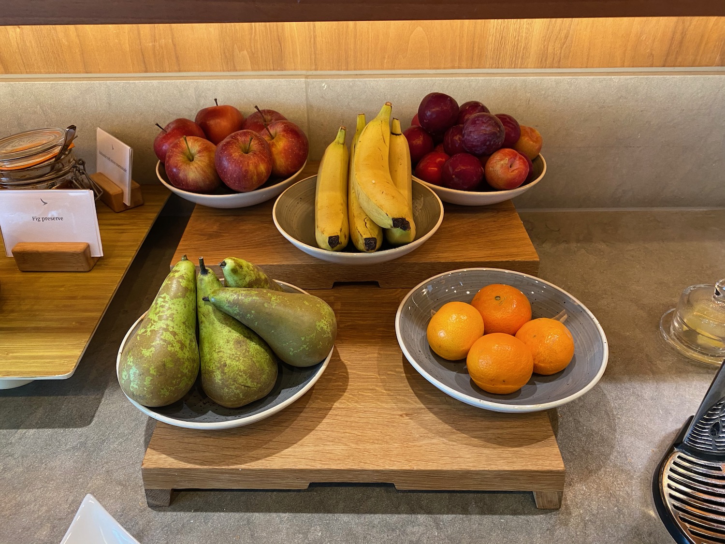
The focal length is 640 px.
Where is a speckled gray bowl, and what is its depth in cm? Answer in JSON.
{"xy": [240, 416], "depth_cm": 65.3}
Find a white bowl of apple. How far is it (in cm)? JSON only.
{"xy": [230, 156], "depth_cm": 84.5}
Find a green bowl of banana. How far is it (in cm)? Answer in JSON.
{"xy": [360, 199], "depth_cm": 77.6}
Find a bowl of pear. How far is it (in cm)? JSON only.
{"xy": [223, 349], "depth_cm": 63.5}
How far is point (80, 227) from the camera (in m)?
0.860
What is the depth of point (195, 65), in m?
0.998
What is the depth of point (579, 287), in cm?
96.2
